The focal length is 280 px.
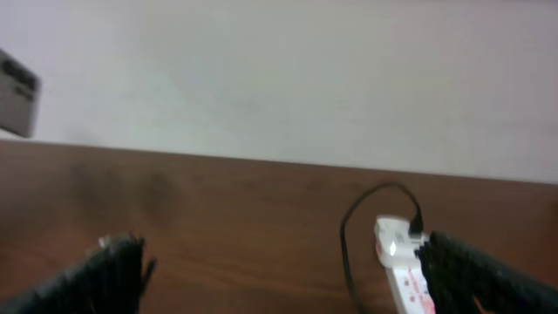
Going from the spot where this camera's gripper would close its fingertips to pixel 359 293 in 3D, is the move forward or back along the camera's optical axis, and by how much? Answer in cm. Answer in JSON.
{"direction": "forward", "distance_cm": 27.4}

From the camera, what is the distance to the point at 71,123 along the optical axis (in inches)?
27.21

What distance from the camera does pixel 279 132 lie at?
64.3 centimetres

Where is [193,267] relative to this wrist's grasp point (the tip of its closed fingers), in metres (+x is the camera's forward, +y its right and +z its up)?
(0.306, -0.117, -0.124)

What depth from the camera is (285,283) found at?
1.248 feet

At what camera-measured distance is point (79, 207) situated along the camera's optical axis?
0.51m

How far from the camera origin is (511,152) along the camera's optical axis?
0.60 m

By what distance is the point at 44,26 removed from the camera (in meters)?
0.60

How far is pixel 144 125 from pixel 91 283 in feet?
2.17

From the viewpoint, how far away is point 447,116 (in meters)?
0.58

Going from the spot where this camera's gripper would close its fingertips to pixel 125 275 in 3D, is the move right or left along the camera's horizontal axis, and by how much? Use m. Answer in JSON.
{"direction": "left", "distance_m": 0.046}

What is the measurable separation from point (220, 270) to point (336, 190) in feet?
0.93

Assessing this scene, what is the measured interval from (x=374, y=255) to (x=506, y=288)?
1.304 ft

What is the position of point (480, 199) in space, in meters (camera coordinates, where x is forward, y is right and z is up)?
(0.563, 0.411, -0.088)

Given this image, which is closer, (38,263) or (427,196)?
(38,263)

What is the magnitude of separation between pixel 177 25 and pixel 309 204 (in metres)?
0.44

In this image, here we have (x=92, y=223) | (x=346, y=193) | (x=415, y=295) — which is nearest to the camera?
(x=415, y=295)

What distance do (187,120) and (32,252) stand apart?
362mm

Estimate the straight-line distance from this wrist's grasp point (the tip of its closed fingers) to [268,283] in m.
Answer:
0.32

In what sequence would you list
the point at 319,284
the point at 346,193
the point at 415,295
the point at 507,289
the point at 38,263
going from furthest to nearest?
1. the point at 346,193
2. the point at 38,263
3. the point at 319,284
4. the point at 415,295
5. the point at 507,289

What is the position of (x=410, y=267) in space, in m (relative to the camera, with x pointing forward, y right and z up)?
(0.373, 0.178, -0.148)

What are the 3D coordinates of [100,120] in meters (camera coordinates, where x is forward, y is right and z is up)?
(0.678, -0.424, 0.084)

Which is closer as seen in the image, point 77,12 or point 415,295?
point 415,295

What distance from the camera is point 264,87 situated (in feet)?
1.97

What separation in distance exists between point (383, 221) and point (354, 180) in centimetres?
17.0

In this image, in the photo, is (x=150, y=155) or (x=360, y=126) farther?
(x=150, y=155)

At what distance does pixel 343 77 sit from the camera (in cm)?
57.2
